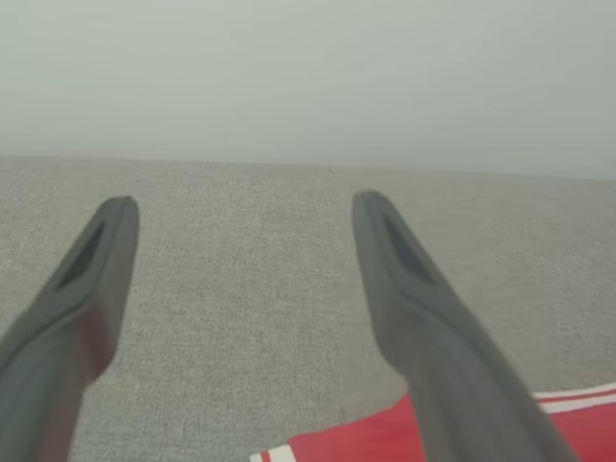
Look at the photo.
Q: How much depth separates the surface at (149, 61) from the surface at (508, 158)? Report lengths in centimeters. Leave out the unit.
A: 10.8
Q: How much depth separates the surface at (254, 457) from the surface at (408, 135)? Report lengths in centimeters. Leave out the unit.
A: 40.8
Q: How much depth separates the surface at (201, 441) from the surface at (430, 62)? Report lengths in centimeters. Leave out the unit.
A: 35.3
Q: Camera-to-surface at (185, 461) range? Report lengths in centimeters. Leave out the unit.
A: 23.6
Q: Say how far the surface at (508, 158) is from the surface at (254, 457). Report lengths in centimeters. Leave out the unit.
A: 54.6
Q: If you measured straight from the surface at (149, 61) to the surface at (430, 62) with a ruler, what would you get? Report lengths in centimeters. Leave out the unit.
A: 31.3
